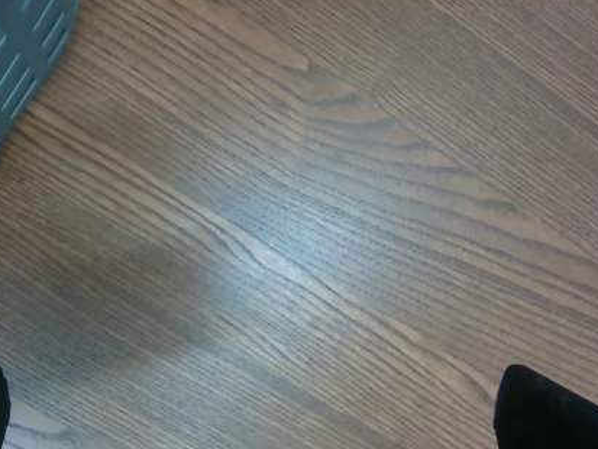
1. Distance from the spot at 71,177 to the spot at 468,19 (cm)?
approximately 29.8 centimetres
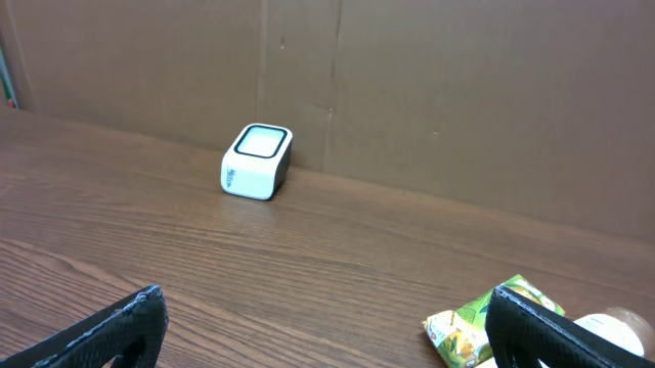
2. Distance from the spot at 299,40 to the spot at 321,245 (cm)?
approximately 35.9 centimetres
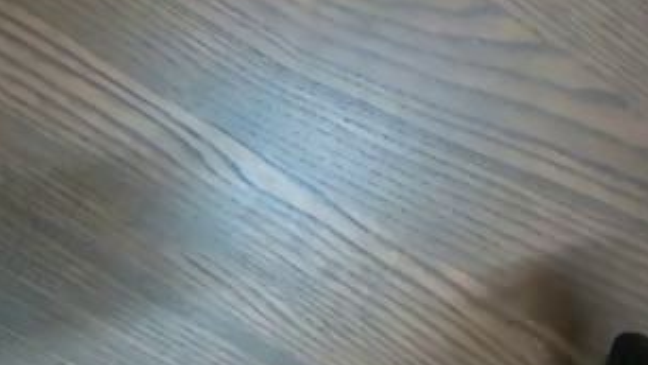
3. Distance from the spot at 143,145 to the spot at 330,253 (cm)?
approximately 9.9 centimetres
